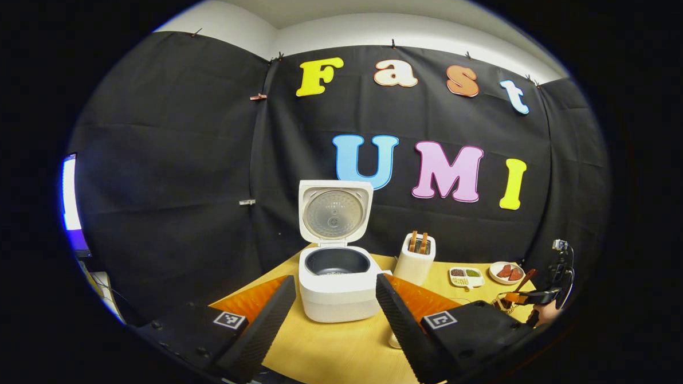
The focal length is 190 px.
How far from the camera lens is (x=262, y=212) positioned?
102.9 centimetres

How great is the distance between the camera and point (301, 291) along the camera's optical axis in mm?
360

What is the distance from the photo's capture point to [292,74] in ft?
3.056

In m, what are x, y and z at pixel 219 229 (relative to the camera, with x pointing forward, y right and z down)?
(0.802, -0.645, 0.226)

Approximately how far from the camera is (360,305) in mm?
353

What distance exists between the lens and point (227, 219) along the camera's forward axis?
0.854 meters

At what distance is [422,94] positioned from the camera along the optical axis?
762 mm

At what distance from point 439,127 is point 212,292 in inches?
61.89

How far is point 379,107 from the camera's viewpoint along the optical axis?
833 millimetres

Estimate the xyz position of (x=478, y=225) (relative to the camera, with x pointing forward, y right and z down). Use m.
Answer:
(0.732, 0.706, 0.188)

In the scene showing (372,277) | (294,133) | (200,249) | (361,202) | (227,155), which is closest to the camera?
(372,277)

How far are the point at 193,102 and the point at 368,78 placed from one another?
924 millimetres

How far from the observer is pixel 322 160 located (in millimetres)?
946

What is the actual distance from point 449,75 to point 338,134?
0.782 metres

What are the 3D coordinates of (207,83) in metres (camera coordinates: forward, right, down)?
(0.589, -0.683, -0.652)

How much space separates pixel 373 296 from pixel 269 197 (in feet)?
2.848

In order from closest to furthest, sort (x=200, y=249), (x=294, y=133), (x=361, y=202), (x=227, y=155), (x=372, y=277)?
(x=372, y=277), (x=361, y=202), (x=200, y=249), (x=227, y=155), (x=294, y=133)

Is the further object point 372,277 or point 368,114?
point 368,114

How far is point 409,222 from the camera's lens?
0.840 metres

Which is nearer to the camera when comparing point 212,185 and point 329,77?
point 212,185

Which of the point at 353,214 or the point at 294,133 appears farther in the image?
the point at 294,133

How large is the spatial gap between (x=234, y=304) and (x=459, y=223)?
95.1 centimetres

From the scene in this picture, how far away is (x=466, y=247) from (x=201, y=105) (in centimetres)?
158.0
